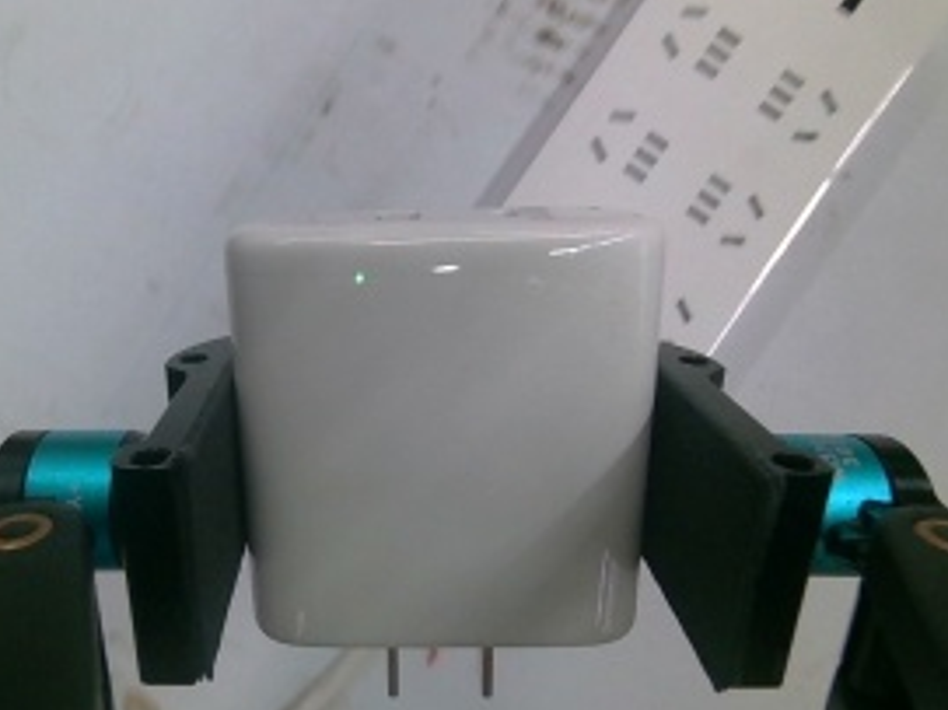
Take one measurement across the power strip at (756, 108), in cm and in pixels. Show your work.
Actual span ≈ 8.4 cm
Endpoints: (631, 19), (839, 167)
Span in the image = √((839 - 631)² + (167 - 19)²) = 255 px
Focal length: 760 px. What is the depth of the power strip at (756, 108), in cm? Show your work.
Distance = focal length × actual span / span in the image = 760 × 8.4 / 255 = 25.0 cm
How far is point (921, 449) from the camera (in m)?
0.275
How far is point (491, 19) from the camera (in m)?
0.281
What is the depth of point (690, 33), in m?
0.250
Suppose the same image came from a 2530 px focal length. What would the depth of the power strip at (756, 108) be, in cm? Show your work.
Distance = focal length × actual span / span in the image = 2530 × 8.4 / 255 = 83.3 cm
